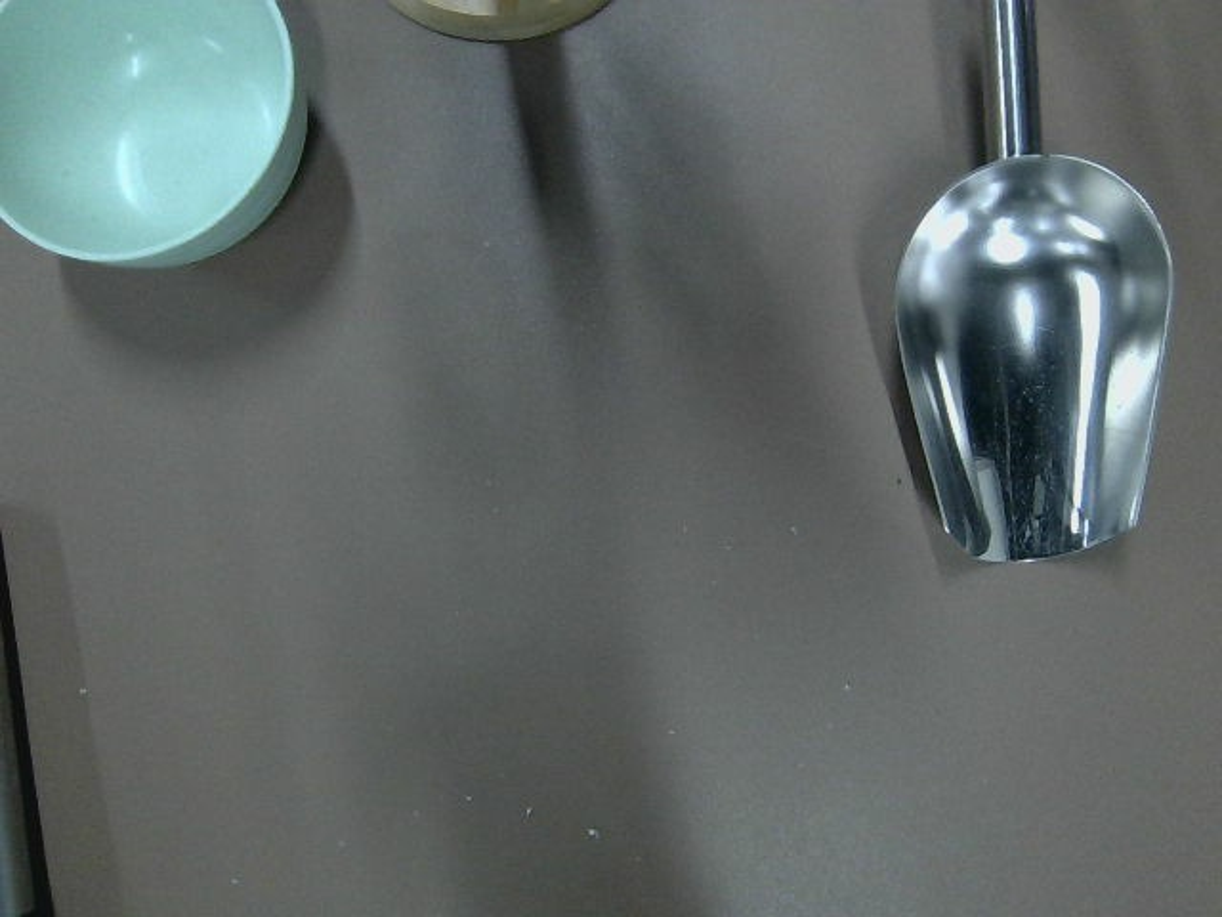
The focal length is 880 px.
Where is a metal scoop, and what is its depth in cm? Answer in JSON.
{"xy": [1033, 291], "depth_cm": 31.8}
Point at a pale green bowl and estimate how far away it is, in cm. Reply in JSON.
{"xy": [155, 113], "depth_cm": 38.6}
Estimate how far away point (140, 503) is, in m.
0.377
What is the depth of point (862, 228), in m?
0.361
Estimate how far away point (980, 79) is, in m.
0.362
